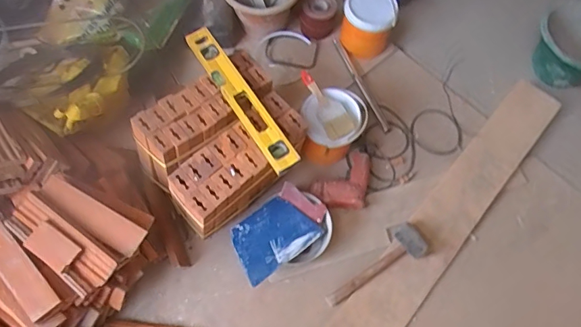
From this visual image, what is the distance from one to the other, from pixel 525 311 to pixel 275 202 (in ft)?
2.248

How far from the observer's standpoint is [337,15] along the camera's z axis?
1440 mm

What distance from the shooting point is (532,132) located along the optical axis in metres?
1.344

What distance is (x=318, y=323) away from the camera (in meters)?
1.111

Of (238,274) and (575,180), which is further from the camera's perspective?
(575,180)

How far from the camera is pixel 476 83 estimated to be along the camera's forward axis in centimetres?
145.6

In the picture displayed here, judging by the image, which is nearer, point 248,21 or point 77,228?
point 77,228

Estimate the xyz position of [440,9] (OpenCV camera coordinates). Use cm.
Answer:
(52.3, -53.7, 159.7)

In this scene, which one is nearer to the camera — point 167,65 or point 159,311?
point 159,311

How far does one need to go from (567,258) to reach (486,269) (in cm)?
26.2

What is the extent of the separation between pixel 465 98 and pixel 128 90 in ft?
3.295

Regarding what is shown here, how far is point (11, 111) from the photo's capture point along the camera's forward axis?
3.541ft

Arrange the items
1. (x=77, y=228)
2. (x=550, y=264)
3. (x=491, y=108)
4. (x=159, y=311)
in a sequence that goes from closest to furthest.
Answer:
(x=77, y=228), (x=159, y=311), (x=550, y=264), (x=491, y=108)

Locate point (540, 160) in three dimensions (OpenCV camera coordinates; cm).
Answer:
(72.5, -0.9, 132.4)

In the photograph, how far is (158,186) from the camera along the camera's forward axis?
1.178 metres

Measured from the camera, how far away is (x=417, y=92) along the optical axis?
4.692 ft

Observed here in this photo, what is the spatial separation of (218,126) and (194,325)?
482 mm

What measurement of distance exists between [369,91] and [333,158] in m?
0.287

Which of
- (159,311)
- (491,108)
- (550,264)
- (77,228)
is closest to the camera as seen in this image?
(77,228)

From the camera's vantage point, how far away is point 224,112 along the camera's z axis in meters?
1.097

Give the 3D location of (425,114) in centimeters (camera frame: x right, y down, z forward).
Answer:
(41.3, -15.0, 139.9)

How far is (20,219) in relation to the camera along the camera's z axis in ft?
3.049

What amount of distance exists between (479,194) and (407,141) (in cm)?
25.0
